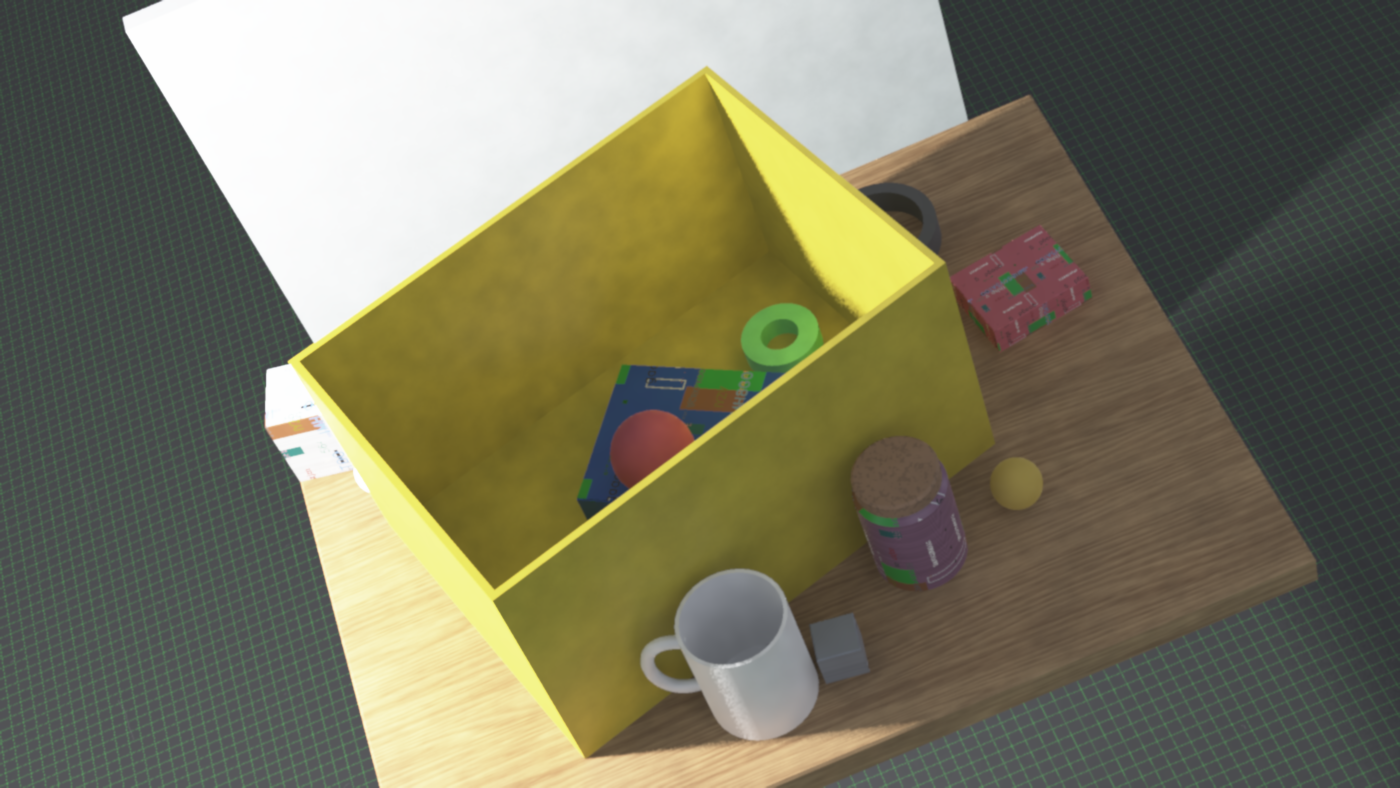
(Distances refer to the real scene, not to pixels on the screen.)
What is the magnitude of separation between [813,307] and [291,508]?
1.414 meters

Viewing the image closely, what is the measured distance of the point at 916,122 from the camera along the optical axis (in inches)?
101.97

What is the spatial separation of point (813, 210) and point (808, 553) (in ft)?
0.884

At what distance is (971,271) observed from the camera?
1.987 meters

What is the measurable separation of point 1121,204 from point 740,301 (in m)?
1.291

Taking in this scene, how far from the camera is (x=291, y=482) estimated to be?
10.857ft

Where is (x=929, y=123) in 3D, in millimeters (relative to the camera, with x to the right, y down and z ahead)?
(242, -285, 2597)

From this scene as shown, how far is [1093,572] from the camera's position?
1818 millimetres

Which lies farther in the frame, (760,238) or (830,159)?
(830,159)

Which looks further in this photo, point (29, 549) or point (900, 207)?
point (29, 549)

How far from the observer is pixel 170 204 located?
3.710m

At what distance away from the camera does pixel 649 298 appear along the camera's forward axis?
2.036 m

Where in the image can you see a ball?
(646,444)

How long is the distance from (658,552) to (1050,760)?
1148mm

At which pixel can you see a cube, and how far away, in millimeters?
[839,648], 1795 millimeters

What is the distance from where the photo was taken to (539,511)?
6.505ft

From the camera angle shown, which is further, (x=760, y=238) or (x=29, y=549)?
(x=29, y=549)

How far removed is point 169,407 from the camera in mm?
3453

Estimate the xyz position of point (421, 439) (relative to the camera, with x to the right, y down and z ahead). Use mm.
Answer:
(-223, 36, 1974)
